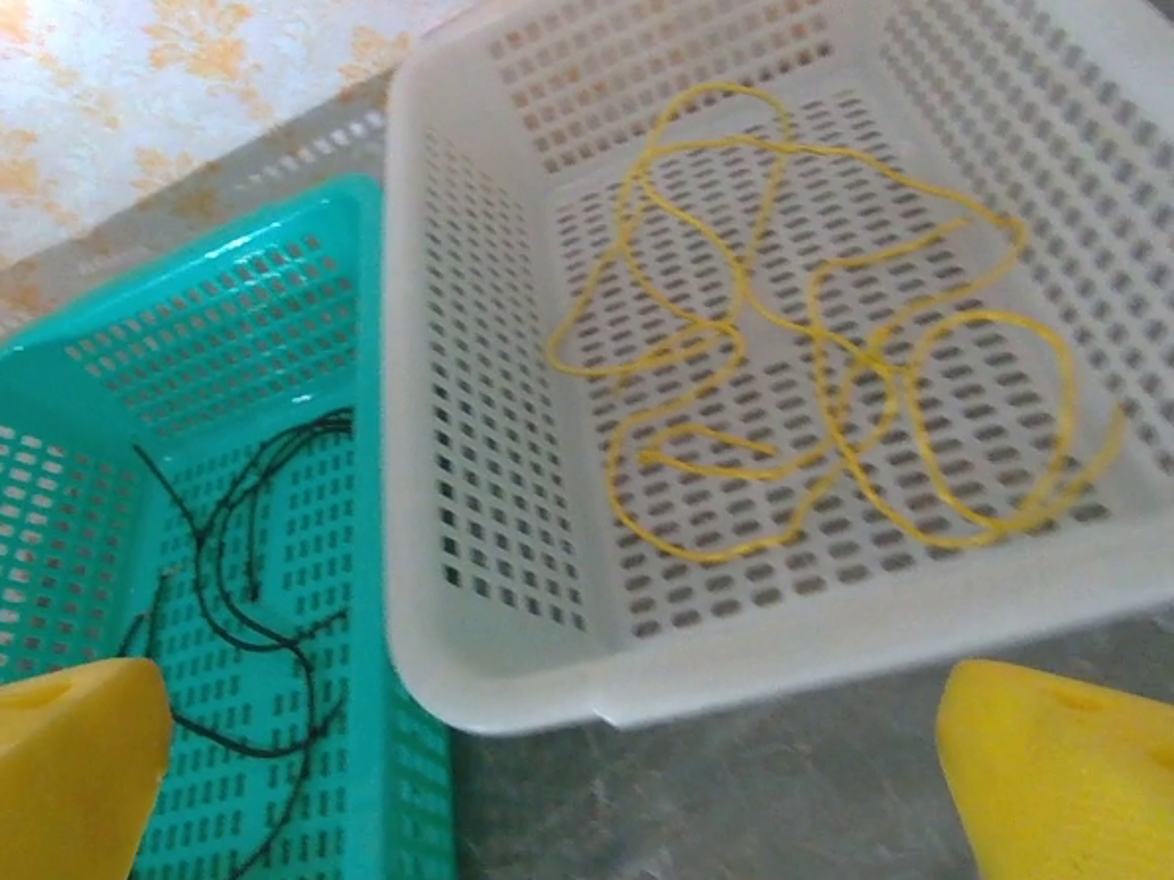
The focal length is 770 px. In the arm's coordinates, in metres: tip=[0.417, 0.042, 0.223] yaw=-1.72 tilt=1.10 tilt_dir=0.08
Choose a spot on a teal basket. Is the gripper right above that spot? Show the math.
Teal basket: at (235, 339)
Going straight down, the gripper lands at: (815, 840)
Offset right in the picture ≈ -0.249 m
Offset up in the picture ≈ 0.243 m
Picture right, in the arm's axes = (cos(yaw), sin(yaw)) = (cos(-1.72), sin(-1.72)) = (-0.149, -0.989)
Picture up, in the arm's axes = (-sin(yaw), cos(yaw)) = (0.989, -0.149)
Move = offset right × picture right + offset up × picture up = -0.249 × (-0.149, -0.989) + 0.243 × (0.989, -0.149) = (0.277, 0.210) m
New position = tip + move = (0.417, 0.042) + (0.277, 0.210) = (0.694, 0.252) m
Length of the move = √(0.277² + 0.210²) = 0.348 m
Lined up (within 0.02 m)? 0.348 ≥ 0.02, so no
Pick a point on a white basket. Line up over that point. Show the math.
White basket: at (997, 67)
Going straight down, the gripper lands at: (815, 840)
Offset right in the picture ≈ 0.126 m
Offset up in the picture ≈ 0.246 m
Picture right, in the arm's axes = (cos(yaw), sin(yaw)) = (cos(-1.72), sin(-1.72)) = (-0.149, -0.989)
Picture up, in the arm's axes = (-sin(yaw), cos(yaw)) = (0.989, -0.149)
Move = offset right × picture right + offset up × picture up = 0.126 × (-0.149, -0.989) + 0.246 × (0.989, -0.149) = (0.225, -0.161) m
New position = tip + move = (0.417, 0.042) + (0.225, -0.161) = (0.642, -0.119) m
Length of the move = √(0.225² + (-0.161)²) = 0.277 m
Lined up before the move (within 0.02 m)? 0.277 ≥ 0.02, so no
